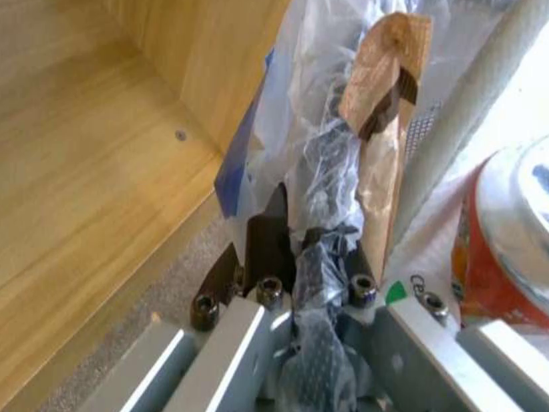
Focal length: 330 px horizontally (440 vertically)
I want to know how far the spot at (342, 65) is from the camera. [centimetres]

That's 12.8 cm.

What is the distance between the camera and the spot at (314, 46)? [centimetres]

About 13.4 cm from the camera.

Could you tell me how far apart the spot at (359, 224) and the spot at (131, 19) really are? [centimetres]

Straight line: 42.6 cm.

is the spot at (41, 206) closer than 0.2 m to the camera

no

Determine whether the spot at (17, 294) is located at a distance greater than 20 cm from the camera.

yes

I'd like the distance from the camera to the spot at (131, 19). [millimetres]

That's 427 mm.

